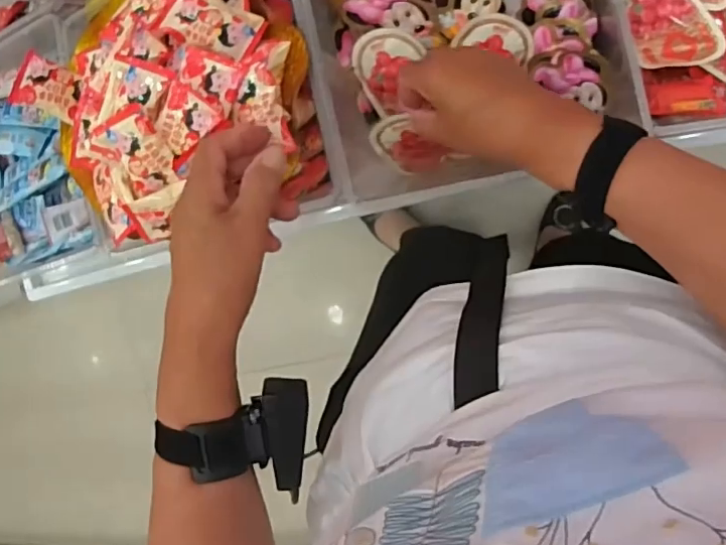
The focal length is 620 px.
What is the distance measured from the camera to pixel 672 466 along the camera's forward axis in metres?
0.18

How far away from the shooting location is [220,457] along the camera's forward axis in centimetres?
35.4

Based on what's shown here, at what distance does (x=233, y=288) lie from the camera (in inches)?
14.31

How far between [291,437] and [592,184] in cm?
24.2

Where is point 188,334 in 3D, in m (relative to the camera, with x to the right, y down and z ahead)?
(-0.102, 0.036, 0.352)

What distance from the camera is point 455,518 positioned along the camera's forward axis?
0.672 feet

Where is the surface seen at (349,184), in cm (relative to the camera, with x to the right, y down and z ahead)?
(-1.2, -7.1, 50.3)

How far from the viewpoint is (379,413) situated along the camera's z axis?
36.4cm

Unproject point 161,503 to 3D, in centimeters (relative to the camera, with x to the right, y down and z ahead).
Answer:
(-12.5, 13.9, 34.6)

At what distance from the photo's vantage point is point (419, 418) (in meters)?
0.34

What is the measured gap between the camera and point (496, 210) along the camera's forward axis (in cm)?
152.8

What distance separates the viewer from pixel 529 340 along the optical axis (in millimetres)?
334

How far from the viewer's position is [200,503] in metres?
0.34
